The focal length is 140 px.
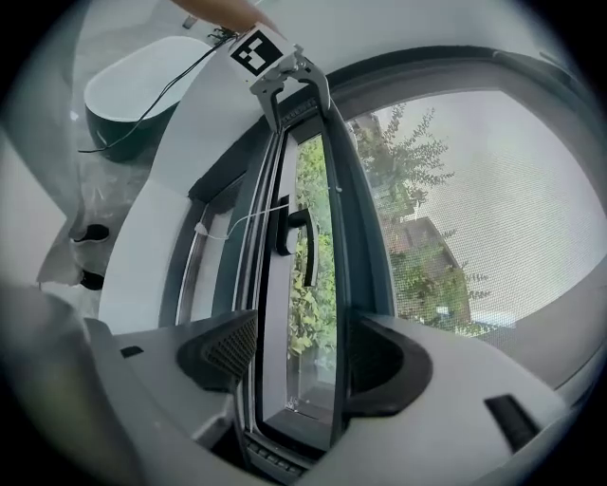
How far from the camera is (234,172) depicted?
0.537 metres

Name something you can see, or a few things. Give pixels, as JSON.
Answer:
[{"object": "bar", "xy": [340, 285]}, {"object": "white tub", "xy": [142, 85]}]

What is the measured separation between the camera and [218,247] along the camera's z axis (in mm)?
612

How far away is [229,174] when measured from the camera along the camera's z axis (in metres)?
0.544

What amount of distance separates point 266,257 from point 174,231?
0.767 meters

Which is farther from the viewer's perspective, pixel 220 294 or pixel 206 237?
pixel 206 237

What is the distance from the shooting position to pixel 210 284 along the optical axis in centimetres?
55.3

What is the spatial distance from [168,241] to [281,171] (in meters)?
0.744

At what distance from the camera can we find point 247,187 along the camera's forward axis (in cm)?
19.6

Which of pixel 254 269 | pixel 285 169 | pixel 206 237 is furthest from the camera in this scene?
pixel 206 237

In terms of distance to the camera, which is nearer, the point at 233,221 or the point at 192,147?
the point at 233,221

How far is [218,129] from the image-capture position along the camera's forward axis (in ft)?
1.310

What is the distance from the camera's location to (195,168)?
0.538 meters

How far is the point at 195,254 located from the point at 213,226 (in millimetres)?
178

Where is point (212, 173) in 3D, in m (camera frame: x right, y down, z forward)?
(-0.387, -0.302, 0.543)

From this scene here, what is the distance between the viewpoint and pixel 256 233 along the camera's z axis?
153 millimetres

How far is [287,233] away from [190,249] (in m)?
0.708

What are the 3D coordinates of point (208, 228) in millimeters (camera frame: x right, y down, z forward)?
(-498, -73, 697)
